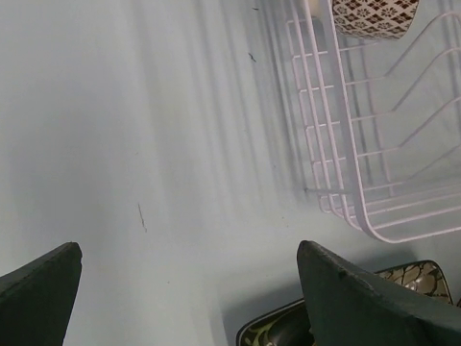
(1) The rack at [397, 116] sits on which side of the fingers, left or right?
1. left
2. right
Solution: 2.
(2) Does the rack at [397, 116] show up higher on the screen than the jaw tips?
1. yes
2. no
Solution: 1.
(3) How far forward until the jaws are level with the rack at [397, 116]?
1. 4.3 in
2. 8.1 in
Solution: 2.
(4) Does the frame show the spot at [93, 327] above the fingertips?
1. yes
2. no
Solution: 2.
